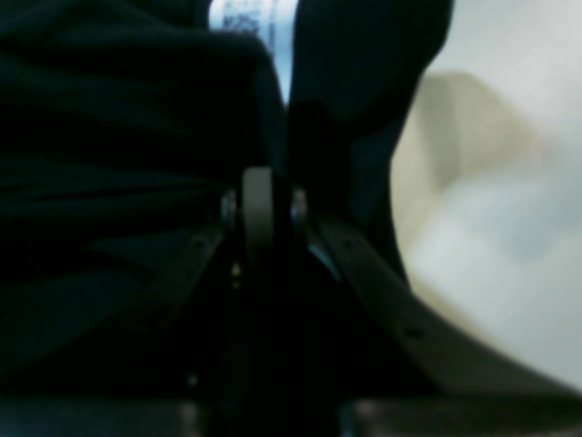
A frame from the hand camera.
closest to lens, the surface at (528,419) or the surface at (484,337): the surface at (528,419)
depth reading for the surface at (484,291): 12.0 cm
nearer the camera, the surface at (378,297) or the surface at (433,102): the surface at (378,297)
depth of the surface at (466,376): 4.9 cm
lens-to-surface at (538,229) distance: 12.5 cm
